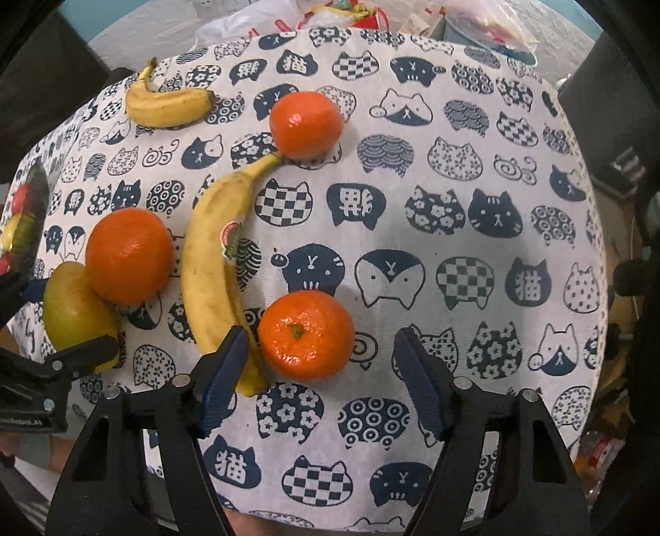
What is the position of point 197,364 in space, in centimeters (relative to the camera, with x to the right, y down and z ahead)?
(-4.5, 3.6, 8.2)

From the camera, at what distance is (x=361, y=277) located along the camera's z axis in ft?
0.487

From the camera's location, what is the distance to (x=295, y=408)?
0.429 ft

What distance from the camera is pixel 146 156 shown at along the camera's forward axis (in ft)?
0.608

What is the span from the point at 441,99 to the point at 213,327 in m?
0.230

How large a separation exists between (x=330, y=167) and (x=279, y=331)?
0.114 m

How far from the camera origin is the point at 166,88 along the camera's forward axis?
190 mm

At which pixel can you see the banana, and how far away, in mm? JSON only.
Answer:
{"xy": [210, 264], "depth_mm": 131}

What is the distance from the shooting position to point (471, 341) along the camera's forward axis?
0.130m

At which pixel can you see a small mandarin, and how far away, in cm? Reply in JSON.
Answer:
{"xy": [305, 334], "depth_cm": 10.6}

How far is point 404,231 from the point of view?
0.150 m

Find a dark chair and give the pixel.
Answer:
[619,123]

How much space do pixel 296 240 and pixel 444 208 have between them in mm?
99

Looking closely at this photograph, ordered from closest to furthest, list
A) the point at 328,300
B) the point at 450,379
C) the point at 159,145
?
the point at 450,379 → the point at 328,300 → the point at 159,145

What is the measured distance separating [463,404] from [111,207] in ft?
0.940

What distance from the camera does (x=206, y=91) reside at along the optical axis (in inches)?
6.43

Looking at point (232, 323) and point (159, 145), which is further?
point (159, 145)

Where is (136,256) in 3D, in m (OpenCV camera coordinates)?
(-0.105, -0.006, 0.119)

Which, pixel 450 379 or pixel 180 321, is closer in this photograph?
pixel 450 379

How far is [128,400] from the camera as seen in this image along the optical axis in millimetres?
60
